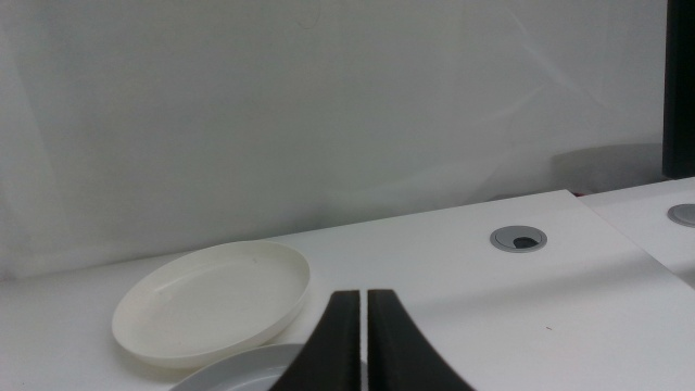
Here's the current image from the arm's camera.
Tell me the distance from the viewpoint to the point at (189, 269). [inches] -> 21.3in
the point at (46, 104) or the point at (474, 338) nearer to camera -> the point at (474, 338)
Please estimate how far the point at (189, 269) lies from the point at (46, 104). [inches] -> 9.1in
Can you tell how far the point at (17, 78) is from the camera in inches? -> 20.1in
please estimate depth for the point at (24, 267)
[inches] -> 23.3in
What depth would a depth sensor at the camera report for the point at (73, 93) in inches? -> 20.6in
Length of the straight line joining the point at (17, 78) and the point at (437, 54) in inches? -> 17.8in
